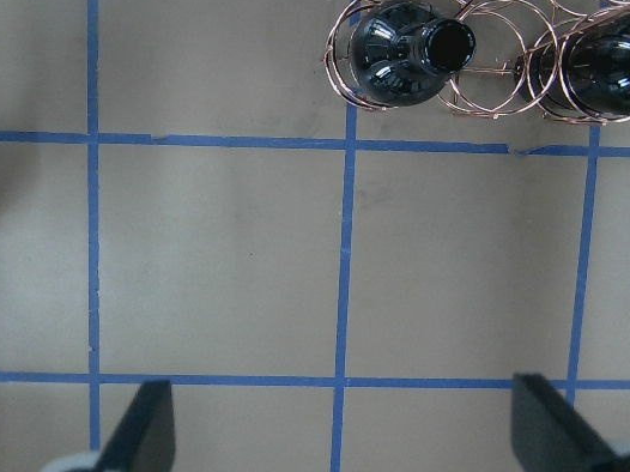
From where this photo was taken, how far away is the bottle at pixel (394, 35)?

34.7 cm

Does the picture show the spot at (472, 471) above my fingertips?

No

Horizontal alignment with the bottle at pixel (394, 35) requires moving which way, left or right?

Right

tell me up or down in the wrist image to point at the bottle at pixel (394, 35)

Up

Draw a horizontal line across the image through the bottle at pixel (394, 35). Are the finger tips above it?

No

